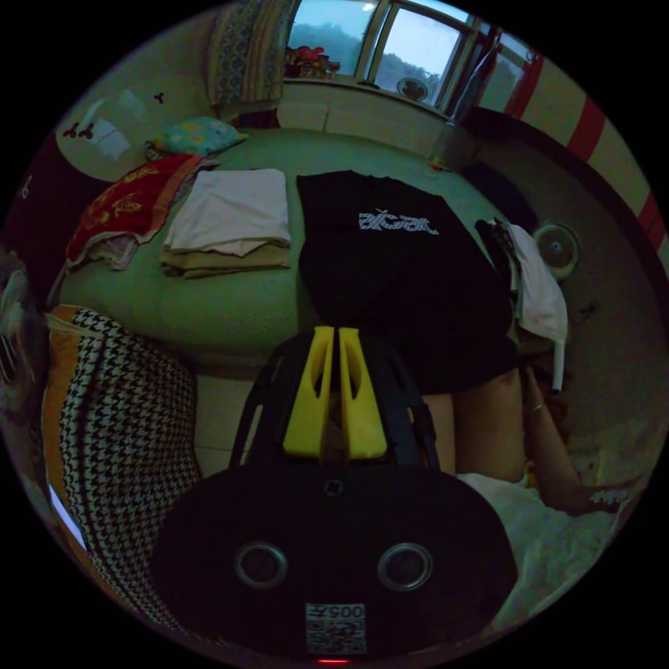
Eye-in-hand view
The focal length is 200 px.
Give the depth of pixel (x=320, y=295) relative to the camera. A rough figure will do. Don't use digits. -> Sixty-five centimetres.
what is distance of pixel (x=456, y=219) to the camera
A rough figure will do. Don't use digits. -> Ninety-eight centimetres.
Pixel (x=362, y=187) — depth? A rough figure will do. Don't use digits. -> Ninety-four centimetres.
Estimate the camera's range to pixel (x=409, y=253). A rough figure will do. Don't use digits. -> Seventy-eight centimetres.
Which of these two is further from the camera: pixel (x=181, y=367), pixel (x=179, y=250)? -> Pixel (x=181, y=367).
